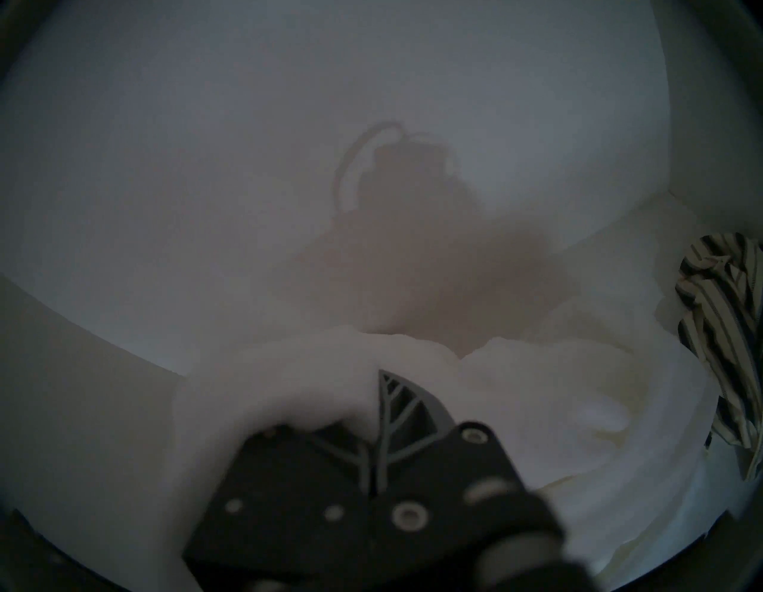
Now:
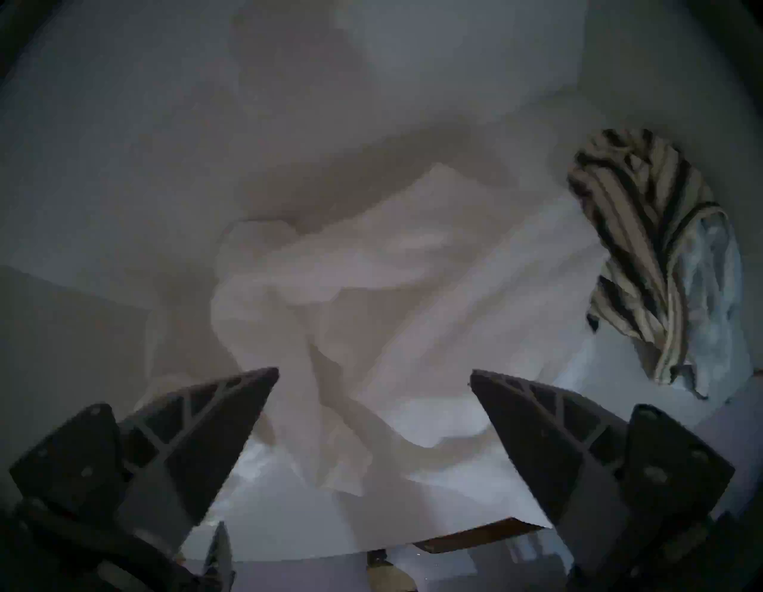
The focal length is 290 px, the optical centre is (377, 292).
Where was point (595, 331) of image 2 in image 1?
[708, 447]
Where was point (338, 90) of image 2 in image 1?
[451, 226]
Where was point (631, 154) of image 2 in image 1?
[730, 263]
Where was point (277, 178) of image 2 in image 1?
[391, 298]
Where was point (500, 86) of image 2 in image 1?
[598, 204]
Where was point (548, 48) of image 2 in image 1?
[640, 161]
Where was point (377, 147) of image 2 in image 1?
[483, 268]
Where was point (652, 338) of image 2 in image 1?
[749, 444]
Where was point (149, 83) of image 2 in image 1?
[292, 222]
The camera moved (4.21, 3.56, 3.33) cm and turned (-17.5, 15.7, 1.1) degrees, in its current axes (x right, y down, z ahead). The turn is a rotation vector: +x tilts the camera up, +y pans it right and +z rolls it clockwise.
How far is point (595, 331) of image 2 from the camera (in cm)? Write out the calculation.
Same point in image 1: (708, 447)
Lens distortion: too large to triangulate
Estimated depth ≈ 31.4 cm
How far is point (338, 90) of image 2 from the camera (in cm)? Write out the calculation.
Same point in image 1: (451, 226)
Lens distortion: too large to triangulate
Estimated depth ≈ 33.1 cm
